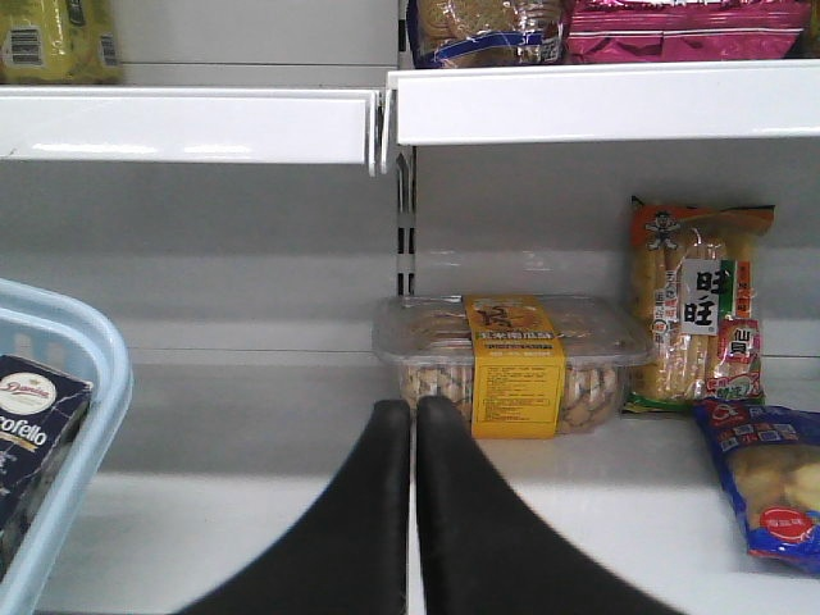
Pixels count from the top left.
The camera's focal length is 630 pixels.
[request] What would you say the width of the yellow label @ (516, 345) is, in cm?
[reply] Close to 7.2 cm.
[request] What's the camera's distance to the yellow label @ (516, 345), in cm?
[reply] About 52.5 cm from the camera.
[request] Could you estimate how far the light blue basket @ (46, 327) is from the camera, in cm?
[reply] 34.0 cm, roughly.
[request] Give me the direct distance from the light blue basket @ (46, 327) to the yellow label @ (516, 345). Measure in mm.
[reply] They're about 337 mm apart.
